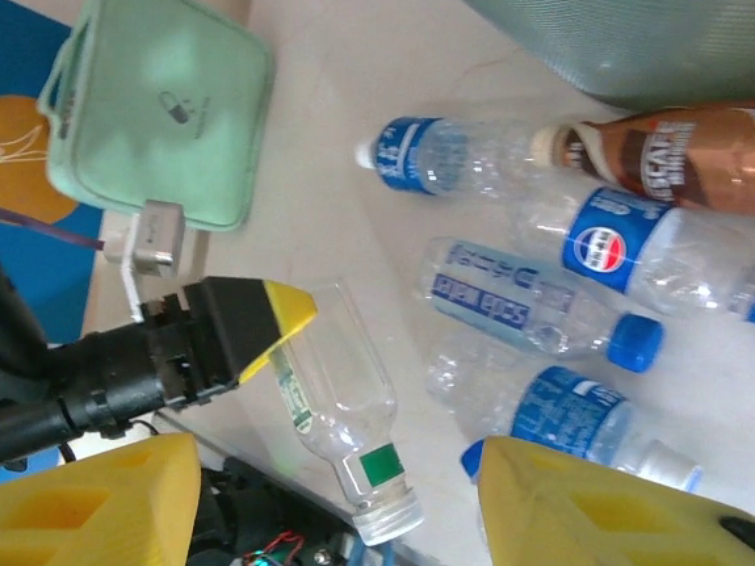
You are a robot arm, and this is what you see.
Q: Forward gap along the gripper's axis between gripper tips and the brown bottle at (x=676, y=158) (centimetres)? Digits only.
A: 20.4
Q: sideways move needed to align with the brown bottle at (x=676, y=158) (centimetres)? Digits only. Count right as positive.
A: 18.0
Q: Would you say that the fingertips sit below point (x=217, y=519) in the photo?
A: no
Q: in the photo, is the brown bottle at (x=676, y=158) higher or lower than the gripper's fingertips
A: higher
